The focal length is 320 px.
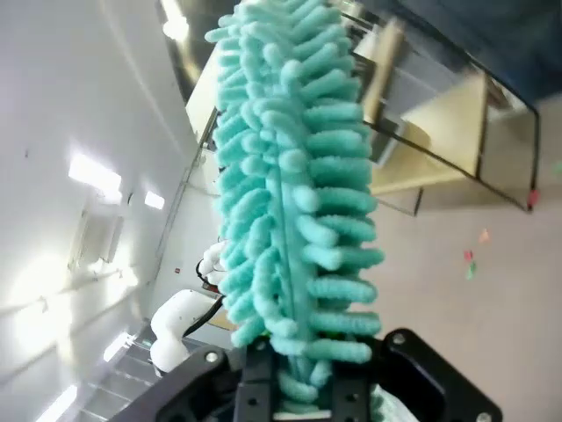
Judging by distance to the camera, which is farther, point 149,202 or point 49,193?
point 149,202

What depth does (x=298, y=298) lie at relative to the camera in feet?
0.350

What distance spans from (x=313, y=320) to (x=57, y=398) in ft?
12.604

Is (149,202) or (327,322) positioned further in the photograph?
(149,202)

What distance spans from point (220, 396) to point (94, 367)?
4574 mm

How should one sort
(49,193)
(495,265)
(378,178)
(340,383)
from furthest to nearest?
(49,193) > (378,178) > (495,265) > (340,383)

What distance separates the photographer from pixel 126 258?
3901mm

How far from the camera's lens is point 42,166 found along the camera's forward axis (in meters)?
1.742

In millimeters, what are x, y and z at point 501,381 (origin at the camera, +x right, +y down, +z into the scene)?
(343, 256, 357)

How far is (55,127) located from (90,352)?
9.409ft

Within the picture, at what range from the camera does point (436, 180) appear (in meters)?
0.489

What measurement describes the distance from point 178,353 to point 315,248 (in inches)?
35.34

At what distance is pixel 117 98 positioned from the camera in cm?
245.5

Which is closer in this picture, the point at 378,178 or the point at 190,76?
the point at 378,178

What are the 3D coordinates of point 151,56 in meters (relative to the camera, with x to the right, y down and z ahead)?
(-1.329, -1.632, 2.748)

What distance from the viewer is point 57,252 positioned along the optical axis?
2.215 metres

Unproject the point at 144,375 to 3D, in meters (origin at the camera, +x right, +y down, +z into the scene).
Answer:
(-2.033, 2.355, 3.959)

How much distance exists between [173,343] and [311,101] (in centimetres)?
92.7

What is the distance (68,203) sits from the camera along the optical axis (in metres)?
2.233

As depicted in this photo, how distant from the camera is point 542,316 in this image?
0.332 m

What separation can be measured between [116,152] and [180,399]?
128.58 inches

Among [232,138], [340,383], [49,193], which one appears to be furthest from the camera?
[49,193]

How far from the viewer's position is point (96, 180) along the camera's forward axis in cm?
260.1
